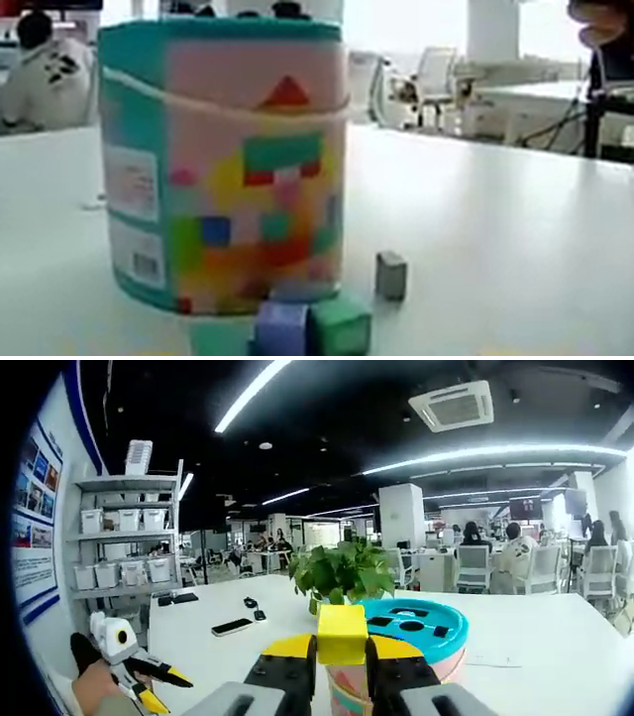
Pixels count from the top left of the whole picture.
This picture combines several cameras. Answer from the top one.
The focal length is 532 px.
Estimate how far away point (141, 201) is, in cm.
34.7
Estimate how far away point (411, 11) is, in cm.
533.6
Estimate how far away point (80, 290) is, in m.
0.375
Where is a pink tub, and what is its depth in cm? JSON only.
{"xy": [226, 166], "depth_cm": 33.5}
